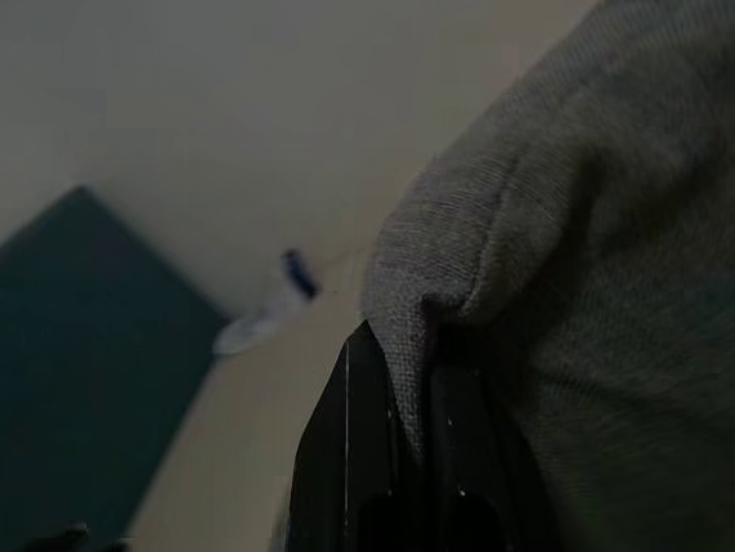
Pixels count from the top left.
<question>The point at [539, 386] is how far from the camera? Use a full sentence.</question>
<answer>The point at [539, 386] sits 9.8 cm from the camera.</answer>
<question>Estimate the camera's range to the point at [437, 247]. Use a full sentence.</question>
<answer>The z-distance from the camera to the point at [437, 247] is 8.4 cm.</answer>
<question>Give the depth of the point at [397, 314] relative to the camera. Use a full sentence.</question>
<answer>The estimated depth of the point at [397, 314] from the camera is 8.4 cm.</answer>
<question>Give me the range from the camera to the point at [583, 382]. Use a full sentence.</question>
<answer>The distance between the lens and the point at [583, 382] is 9.8 cm.</answer>
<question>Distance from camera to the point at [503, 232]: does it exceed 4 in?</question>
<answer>No</answer>
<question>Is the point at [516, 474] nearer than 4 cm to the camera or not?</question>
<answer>No</answer>
